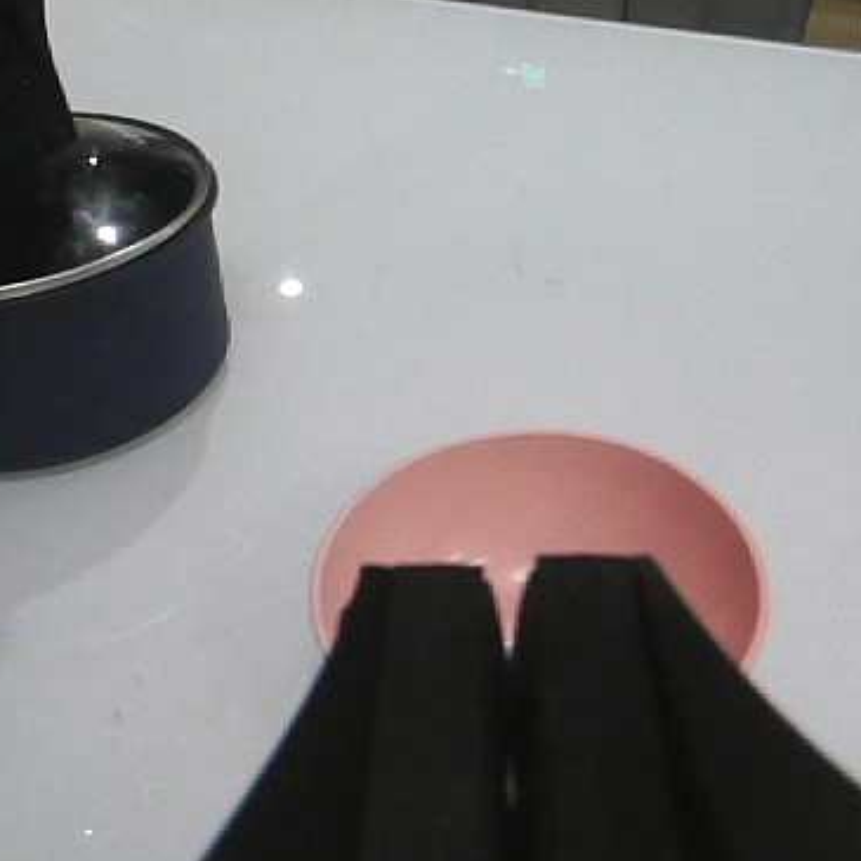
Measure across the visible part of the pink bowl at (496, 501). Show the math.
Physical span ≈ 13.2 cm
Opposite edges: (329, 532), (757, 556)
Span in pixels = √((757 − 329)² + (556 − 532)²) = 429 px
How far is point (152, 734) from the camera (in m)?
0.371
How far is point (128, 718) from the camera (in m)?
0.376
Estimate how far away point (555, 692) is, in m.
0.094
